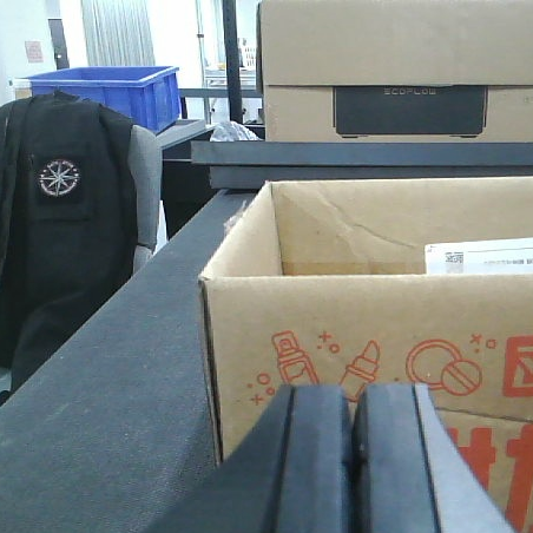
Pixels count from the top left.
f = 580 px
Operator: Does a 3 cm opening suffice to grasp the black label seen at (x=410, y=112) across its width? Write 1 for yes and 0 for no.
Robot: 0
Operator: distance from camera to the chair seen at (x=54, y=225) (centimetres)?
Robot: 108.3 cm
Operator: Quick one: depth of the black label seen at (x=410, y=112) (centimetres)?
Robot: 94.9 cm
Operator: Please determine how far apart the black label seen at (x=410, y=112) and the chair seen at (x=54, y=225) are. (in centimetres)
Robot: 67.7 cm
